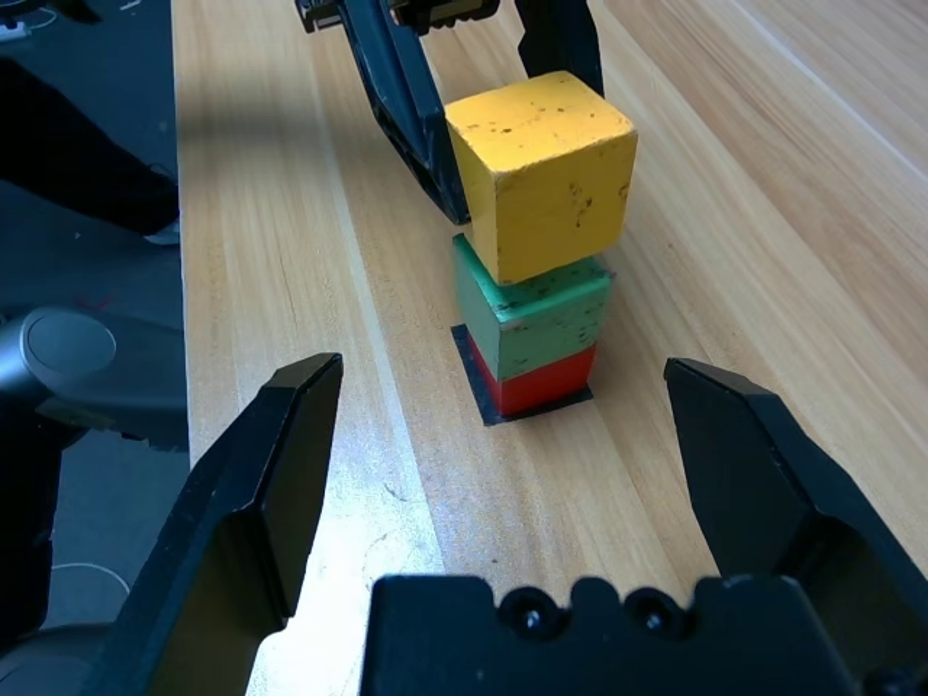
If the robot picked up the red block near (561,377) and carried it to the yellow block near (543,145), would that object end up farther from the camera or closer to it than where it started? Closer.
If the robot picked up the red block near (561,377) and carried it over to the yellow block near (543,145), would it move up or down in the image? Up.
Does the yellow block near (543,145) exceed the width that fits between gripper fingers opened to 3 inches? Nope.
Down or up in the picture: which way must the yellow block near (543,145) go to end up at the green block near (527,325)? Down.
